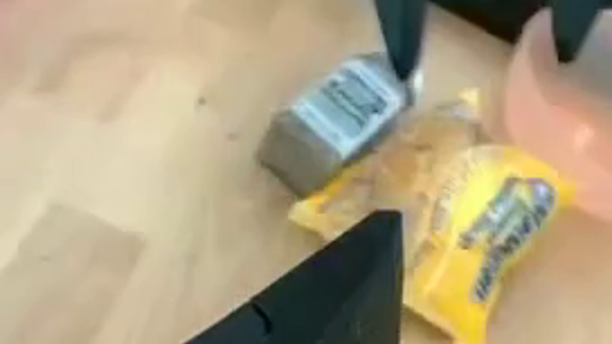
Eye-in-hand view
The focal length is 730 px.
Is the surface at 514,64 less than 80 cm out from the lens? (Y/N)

Y

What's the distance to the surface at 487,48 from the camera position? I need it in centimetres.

55.3 cm

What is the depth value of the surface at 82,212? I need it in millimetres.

380 mm

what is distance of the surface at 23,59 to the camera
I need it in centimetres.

41.6 cm

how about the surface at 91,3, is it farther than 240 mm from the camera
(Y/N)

Y

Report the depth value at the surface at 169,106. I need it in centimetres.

42.9 cm

